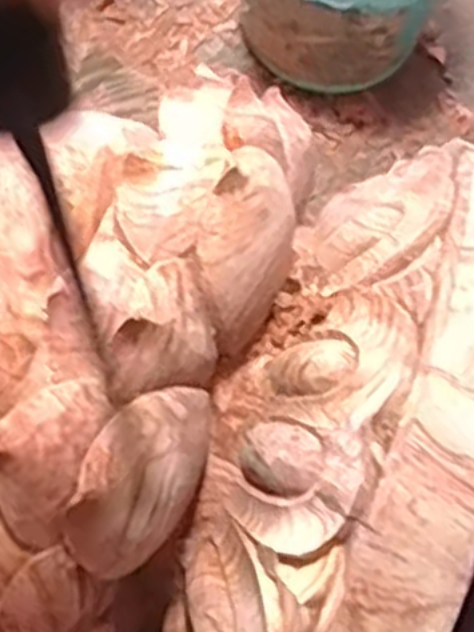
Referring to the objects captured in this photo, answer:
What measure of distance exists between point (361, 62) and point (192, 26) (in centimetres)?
10.8

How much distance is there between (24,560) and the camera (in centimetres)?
25.1

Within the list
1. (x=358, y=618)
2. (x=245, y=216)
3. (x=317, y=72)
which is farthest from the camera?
(x=317, y=72)

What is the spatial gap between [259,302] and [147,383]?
0.044 meters

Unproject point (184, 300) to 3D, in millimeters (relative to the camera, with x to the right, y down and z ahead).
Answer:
(-14, -4, 249)

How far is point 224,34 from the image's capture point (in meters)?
0.549

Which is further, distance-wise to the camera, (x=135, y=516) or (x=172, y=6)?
(x=172, y=6)

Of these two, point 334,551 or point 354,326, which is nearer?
point 334,551

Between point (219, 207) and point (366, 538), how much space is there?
0.306ft

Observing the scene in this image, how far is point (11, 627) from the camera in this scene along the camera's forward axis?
0.248 metres

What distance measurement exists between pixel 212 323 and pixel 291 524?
0.057 m

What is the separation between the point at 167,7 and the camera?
21.69 inches

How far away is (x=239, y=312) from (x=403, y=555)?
0.254ft

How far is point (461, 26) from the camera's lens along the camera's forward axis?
560mm

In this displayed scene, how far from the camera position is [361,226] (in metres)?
0.287

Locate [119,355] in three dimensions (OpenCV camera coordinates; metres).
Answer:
(-0.030, 0.010, 0.238)

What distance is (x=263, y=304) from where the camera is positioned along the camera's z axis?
271 millimetres

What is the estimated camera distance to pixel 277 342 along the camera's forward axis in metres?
0.280

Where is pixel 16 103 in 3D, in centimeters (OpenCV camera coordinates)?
(-3.2, -3.0, 13.3)

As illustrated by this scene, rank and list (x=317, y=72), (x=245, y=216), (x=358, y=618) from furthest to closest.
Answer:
(x=317, y=72) > (x=245, y=216) > (x=358, y=618)

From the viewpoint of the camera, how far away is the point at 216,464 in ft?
0.903
